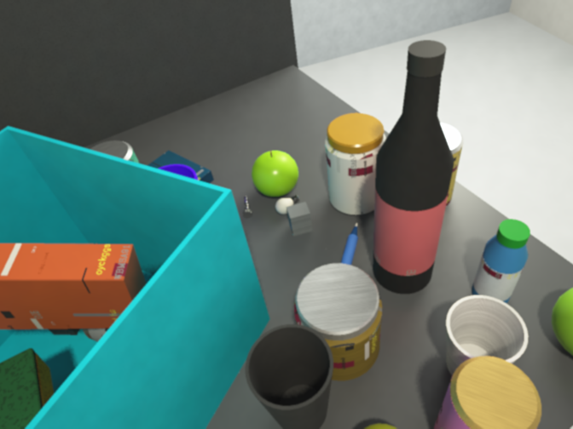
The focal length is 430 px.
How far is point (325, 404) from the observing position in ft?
1.308

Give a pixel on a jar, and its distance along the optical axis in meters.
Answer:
(343, 316), 0.410 meters

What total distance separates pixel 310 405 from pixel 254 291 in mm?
148

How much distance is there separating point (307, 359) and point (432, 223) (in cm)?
19.0

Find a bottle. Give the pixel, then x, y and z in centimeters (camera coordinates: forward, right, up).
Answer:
[413,179], at (40.1, 11.9, 3.3)

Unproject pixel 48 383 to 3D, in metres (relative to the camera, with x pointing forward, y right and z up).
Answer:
(0.417, -0.223, -0.159)

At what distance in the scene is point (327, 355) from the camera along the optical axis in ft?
1.274

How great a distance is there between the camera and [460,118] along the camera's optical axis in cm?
230.1

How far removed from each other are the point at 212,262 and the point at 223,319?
0.077 meters

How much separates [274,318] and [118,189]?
0.235 m

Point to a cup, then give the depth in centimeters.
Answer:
(292, 375), 45.7 centimeters

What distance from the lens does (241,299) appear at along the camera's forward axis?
17.80 inches

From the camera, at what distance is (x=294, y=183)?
661mm

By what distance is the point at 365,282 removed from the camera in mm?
433

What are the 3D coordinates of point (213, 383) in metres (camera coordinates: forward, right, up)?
(0.446, -0.074, -0.173)

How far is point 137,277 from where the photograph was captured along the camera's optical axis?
0.402 m

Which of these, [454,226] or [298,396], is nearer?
[298,396]

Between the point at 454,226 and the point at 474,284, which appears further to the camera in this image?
the point at 454,226

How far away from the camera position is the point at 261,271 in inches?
23.19

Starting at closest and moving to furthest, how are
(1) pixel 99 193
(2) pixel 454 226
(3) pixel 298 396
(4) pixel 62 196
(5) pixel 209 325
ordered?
(5) pixel 209 325 → (3) pixel 298 396 → (1) pixel 99 193 → (4) pixel 62 196 → (2) pixel 454 226
